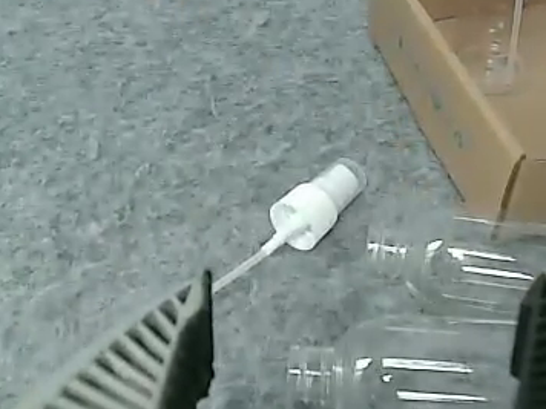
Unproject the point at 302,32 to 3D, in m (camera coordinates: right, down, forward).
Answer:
(0.016, -0.090, 0.361)

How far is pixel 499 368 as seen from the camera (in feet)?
0.766

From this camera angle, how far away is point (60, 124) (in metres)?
0.319

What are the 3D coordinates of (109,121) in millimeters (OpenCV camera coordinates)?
(-75, -38, 319)

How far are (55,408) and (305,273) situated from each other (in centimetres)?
17.0

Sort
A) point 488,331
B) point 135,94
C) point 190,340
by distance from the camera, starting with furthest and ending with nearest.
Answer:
1. point 135,94
2. point 488,331
3. point 190,340

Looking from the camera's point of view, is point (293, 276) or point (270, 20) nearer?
point (293, 276)

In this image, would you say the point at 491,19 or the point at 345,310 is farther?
the point at 491,19

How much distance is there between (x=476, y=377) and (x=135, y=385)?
0.164 m

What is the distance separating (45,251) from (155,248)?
0.137 feet

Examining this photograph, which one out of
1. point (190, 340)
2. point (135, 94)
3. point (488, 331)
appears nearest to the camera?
point (190, 340)

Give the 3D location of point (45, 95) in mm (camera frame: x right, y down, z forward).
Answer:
(-110, -53, 335)

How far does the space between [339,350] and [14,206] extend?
144 millimetres

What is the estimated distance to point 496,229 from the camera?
10.74 inches

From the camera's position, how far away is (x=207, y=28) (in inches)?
14.50

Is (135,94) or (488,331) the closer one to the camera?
(488,331)

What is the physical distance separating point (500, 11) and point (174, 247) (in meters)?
0.216

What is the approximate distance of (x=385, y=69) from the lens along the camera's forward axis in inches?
13.24

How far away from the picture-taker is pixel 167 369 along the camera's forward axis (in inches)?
3.93

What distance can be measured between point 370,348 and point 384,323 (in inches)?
0.43

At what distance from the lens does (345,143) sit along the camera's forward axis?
0.306 m

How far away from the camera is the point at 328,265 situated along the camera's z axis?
0.259 m

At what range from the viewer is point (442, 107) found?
0.941ft
